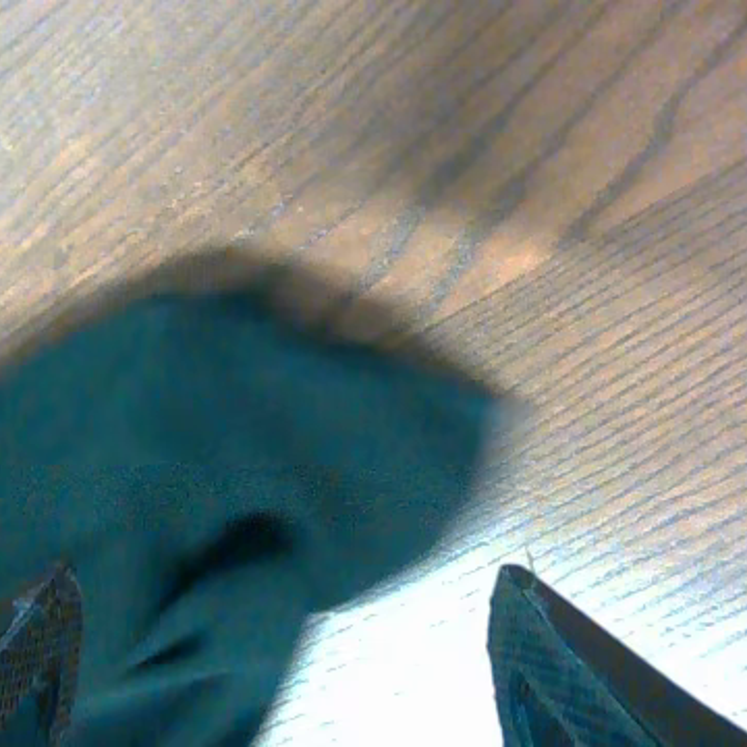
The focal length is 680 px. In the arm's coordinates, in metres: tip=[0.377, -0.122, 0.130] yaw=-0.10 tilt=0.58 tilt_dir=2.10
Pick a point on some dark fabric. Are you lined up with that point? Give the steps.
Dark fabric: pixel (220, 457)
Spot straight below the gripper: (438, 487)
Offset right in the image ≈ -0.076 m
Offset up in the image ≈ 0.007 m
Image right, in the arm's axes = (cos(yaw), sin(yaw)) = (cos(-0.10), sin(-0.10)) = (0.995, -0.100)
Image up, in the arm's axes = (-sin(yaw), cos(yaw)) = (0.100, 0.995)
Move = offset right * image right + offset up * image up = -0.076 * (0.995, -0.100) + 0.007 * (0.100, 0.995) = (-0.075, 0.015) m
Target = tip + move = (0.377, -0.122) + (-0.075, 0.015) = (0.302, -0.107) m
Length of the move = sqrt((-0.075)^2 + 0.015^2) = 0.076 m
Lined up (within 0.02 m)? 0.076 >= 0.02, so no
